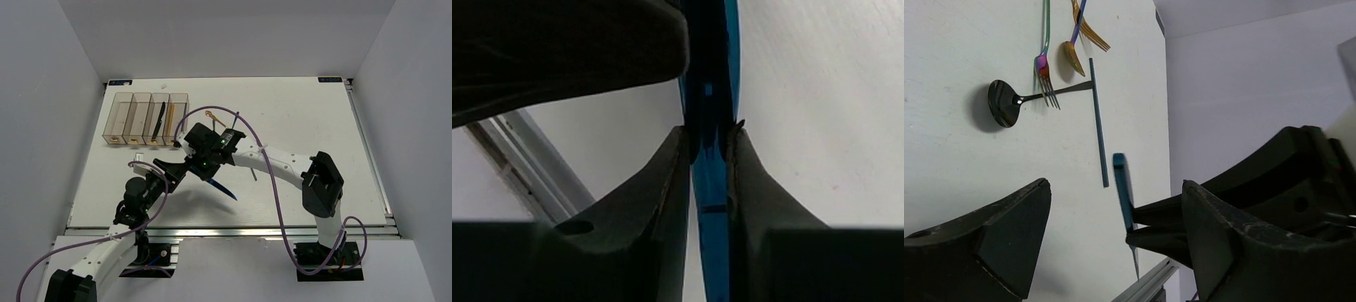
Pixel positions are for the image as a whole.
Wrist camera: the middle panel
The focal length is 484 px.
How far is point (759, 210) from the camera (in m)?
0.083
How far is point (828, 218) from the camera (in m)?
0.287
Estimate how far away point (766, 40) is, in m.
0.248
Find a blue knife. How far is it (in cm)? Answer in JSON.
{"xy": [706, 3], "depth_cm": 11.4}
